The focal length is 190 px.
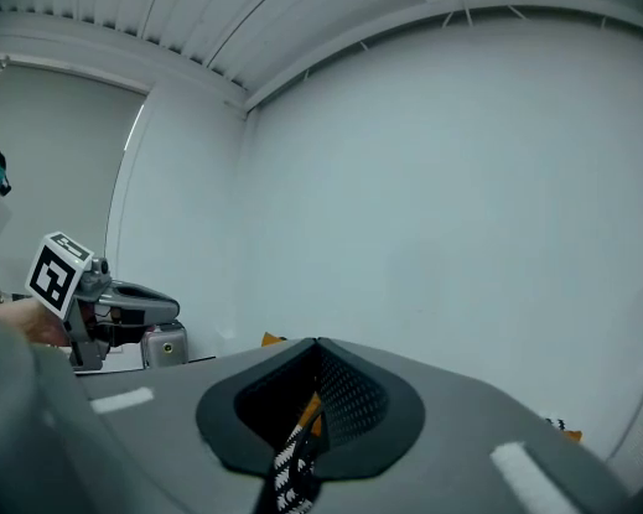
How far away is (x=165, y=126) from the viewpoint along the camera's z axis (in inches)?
46.53

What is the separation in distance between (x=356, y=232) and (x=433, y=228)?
1.212 ft

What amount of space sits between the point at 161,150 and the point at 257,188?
0.96 meters

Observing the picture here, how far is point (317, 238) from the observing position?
1092 mm

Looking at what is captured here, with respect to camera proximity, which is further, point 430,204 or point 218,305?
point 218,305

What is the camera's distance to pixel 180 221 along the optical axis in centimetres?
140.3

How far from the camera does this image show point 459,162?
648 millimetres

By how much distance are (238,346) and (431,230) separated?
1.77 m

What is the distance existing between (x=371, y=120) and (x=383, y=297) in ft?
3.22

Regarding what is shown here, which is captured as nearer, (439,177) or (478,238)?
(478,238)

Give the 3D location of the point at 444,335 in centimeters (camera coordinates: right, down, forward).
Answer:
(49.8, 32.0, 65.4)

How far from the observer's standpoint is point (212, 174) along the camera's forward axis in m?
1.58

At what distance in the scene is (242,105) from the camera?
164.8 cm

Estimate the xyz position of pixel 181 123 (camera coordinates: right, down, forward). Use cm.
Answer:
(-132.2, -125.8, 128.2)

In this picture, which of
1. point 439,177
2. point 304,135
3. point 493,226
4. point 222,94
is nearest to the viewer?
point 493,226

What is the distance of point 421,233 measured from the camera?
0.75m

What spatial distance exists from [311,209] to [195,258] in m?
1.19

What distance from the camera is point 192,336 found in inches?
58.27

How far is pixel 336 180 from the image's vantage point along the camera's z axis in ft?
3.42

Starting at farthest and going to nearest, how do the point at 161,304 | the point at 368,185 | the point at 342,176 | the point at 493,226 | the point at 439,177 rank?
the point at 342,176 > the point at 368,185 > the point at 439,177 > the point at 493,226 > the point at 161,304

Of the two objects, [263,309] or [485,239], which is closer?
[485,239]

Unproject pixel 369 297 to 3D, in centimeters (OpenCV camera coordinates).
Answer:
(23.1, 19.7, 87.2)

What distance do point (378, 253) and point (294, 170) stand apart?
2.849 feet
